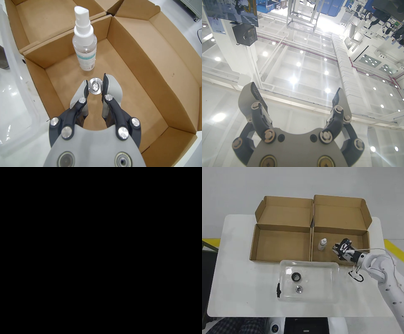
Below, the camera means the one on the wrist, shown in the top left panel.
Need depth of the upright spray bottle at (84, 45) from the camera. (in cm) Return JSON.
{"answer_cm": 11.1}
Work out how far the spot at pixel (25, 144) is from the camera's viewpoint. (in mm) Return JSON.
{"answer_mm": 157}
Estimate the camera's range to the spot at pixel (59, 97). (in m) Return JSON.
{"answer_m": 0.184}
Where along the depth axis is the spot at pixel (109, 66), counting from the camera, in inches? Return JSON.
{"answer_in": 8.4}
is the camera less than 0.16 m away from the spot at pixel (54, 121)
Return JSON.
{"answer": true}
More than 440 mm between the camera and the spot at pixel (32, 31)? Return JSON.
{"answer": false}
